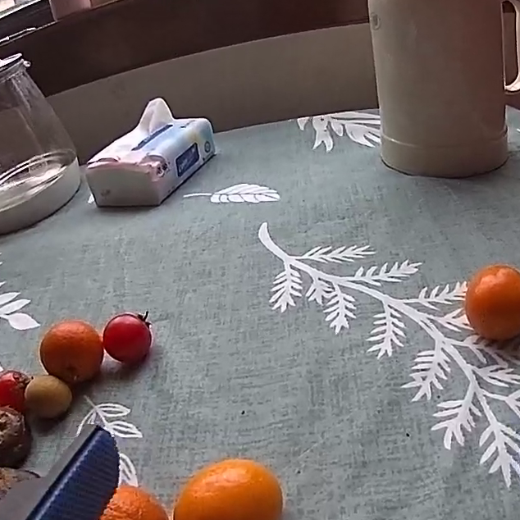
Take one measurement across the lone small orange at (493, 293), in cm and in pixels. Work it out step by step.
True span: about 4.1 cm
Edge pixels: (480, 268), (517, 337)
Span in pixels = sqrt((517 - 480)^2 + (337 - 268)^2) = 78 px
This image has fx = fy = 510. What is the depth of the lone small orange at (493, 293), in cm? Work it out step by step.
Depth = focal length * true span / span in pixels = 510 * 4.1 / 78 = 26.8 cm
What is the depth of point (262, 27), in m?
0.66
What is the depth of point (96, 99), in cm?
70.3
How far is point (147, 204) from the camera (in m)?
0.48
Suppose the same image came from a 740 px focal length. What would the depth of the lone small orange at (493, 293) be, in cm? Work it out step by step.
Depth = focal length * true span / span in pixels = 740 * 4.1 / 78 = 38.9 cm
